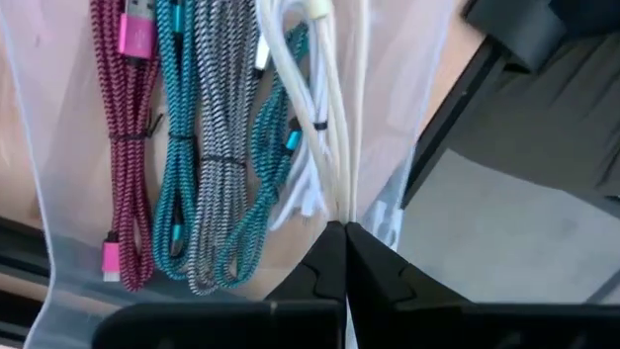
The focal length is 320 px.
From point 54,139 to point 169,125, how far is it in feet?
0.251

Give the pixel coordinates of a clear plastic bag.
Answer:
(72, 242)

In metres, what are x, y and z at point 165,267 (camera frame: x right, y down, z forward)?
(-0.087, 0.056, 0.193)

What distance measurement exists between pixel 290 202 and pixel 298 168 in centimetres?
2.2

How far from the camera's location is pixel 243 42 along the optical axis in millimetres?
158

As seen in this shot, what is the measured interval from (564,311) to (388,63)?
17.6cm

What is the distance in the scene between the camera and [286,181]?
18.5 centimetres

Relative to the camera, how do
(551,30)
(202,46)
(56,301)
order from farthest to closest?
(56,301) → (551,30) → (202,46)

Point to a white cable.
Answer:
(341, 184)

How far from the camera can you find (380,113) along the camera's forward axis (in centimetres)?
19.9

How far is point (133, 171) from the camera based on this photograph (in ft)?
0.592

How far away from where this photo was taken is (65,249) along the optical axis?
0.671 feet

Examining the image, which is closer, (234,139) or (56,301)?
(234,139)

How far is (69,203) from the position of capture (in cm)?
20.0

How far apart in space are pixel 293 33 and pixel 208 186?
3.61 inches

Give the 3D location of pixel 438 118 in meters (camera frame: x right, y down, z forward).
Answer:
(0.081, -0.036, 0.202)

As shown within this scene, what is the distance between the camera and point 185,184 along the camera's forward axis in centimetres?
17.8

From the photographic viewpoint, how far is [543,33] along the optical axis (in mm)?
175

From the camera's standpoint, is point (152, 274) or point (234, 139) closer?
point (234, 139)
